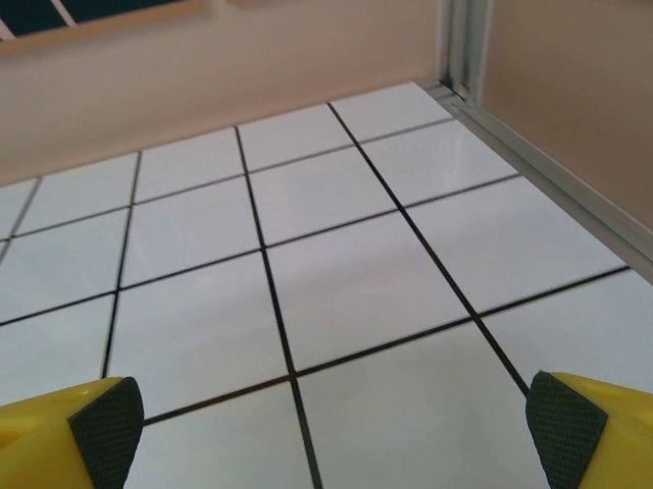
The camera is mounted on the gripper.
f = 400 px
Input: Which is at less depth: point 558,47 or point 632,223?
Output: point 632,223
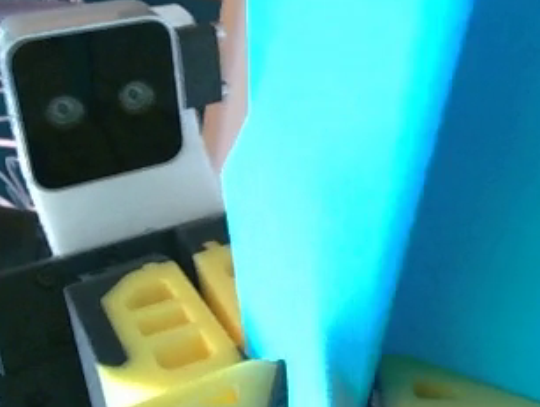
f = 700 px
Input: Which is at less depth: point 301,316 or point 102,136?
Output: point 301,316
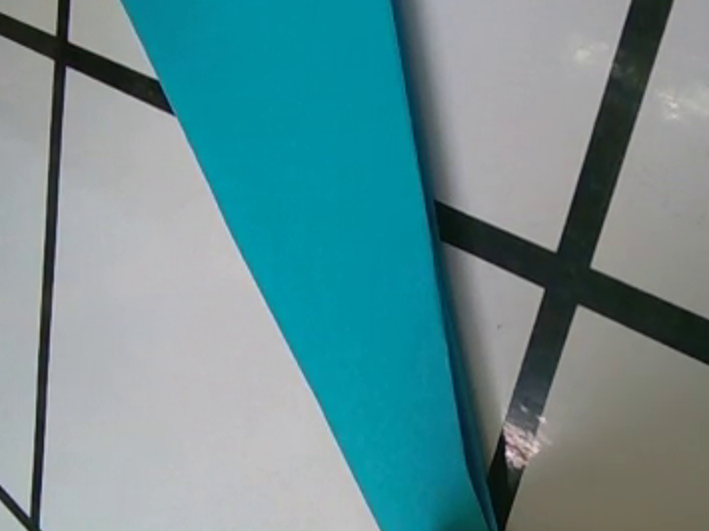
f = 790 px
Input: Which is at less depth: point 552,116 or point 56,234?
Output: point 552,116
